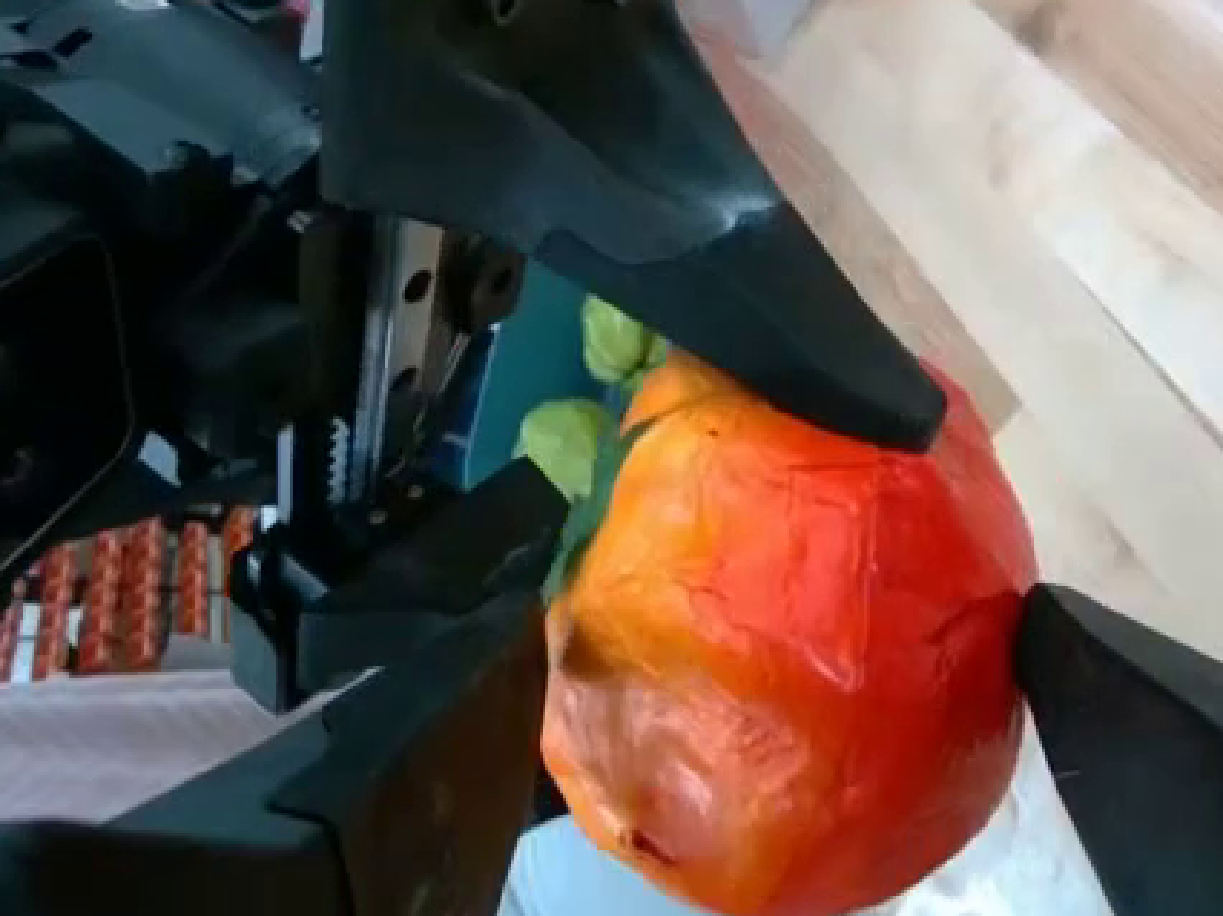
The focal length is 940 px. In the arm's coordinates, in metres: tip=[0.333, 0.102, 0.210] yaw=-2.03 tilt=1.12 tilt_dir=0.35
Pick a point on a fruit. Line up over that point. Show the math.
Fruit: pixel (793, 567)
Going straight down, the gripper lands at: (789, 638)
Error right in the image ≈ 0.008 m
Error up in the image ≈ 0.006 m
Image right, in the arm's axes = (cos(yaw), sin(yaw)) = (cos(-2.03), sin(-2.03)) = (-0.443, -0.896)
Image up, in the arm's axes = (-sin(yaw), cos(yaw)) = (0.896, -0.443)
Move = error right × image right + error up × image up = 0.008 × (-0.443, -0.896) + 0.006 × (0.896, -0.443) = (0.002, -0.010) m
New position = tip + move = (0.333, 0.102) + (0.002, -0.010) = (0.335, 0.092) m
Distance to move = √(0.002² + (-0.010)²) = 0.010 m
Lined up to begin with (within 0.02 m)? 0.010 < 0.02, so yes
